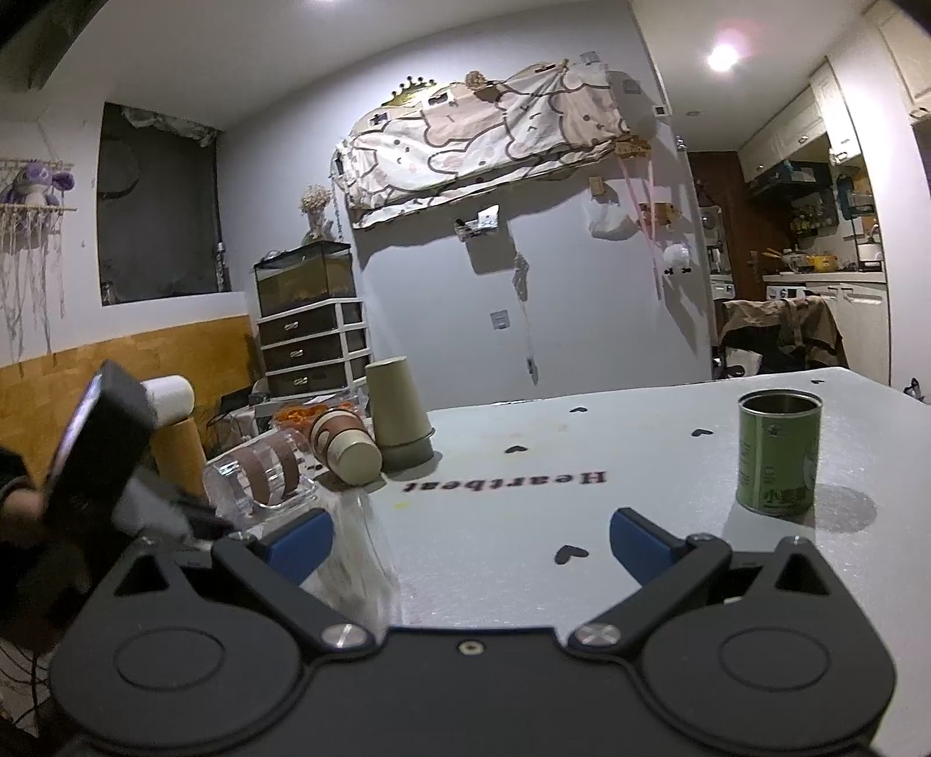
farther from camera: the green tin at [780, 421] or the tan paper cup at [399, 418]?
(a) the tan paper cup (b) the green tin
(a) the tan paper cup

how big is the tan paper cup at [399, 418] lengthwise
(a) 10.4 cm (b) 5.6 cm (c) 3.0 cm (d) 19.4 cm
(a) 10.4 cm

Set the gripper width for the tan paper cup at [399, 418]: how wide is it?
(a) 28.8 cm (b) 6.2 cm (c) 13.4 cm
(b) 6.2 cm

